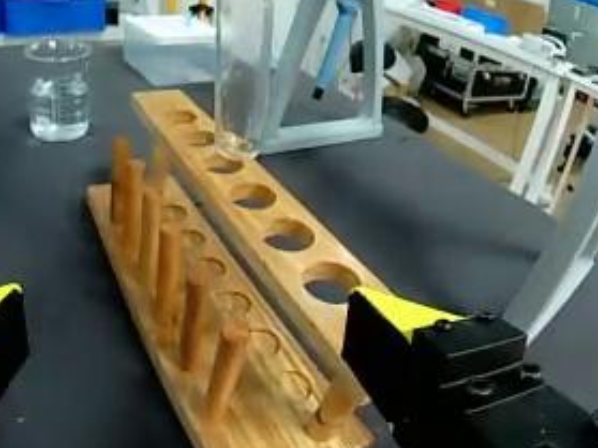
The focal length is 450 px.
The camera is separated from the spot at column 425, row 67 by 312 centimetres.
Looking through the camera, the spot at column 46, row 3 is about 132 centimetres away.
Looking through the camera, the spot at column 266, row 359 is about 22 centimetres away.
Comparing the spot at column 481, row 193 with the spot at column 91, row 326, the object at greater depth is the spot at column 481, row 193.
Seen from the camera, the spot at column 198, row 378 lies at a depth of 20 centimetres.
Looking through the camera, the spot at column 453, row 48 is about 322 centimetres away.
